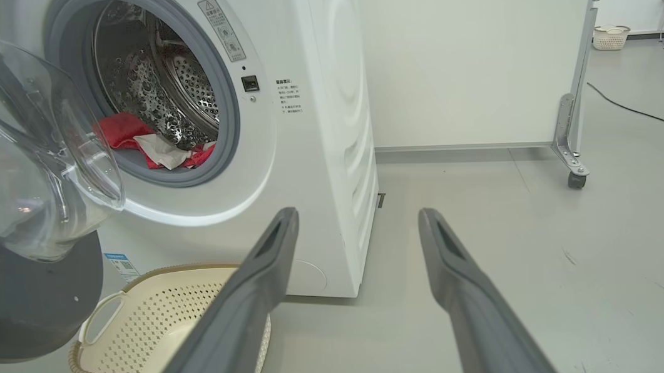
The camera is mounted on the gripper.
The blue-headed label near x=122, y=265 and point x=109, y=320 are 0.201 m apart.
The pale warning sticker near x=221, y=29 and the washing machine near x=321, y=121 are 0.165 m apart.
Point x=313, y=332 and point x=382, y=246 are 0.267 m apart.
